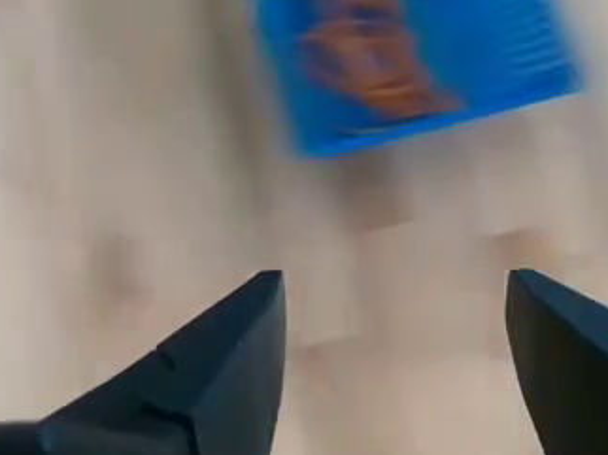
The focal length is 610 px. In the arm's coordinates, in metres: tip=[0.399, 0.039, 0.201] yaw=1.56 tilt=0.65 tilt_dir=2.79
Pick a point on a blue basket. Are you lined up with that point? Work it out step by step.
Blue basket: at (399, 21)
Going straight down, the gripper lands at: (264, 322)
Gap right in the image ≈ 0.070 m
Gap up in the image ≈ 0.173 m
Image right, in the arm's axes = (cos(yaw), sin(yaw)) = (cos(1.56), sin(1.56)) = (0.011, 1.000)
Image up, in the arm's axes = (-sin(yaw), cos(yaw)) = (-1.000, 0.011)
Move = gap right · image right + gap up · image up = 0.070 · (0.011, 1.000) + 0.173 · (-1.000, 0.011) = (-0.172, 0.072) m
New position = tip + move = (0.399, 0.039) + (-0.172, 0.072) = (0.227, 0.111) m
Distance to move = √((-0.172)² + 0.072²) = 0.186 m
Lined up (within 0.02 m)? 0.186 ≥ 0.02, so no
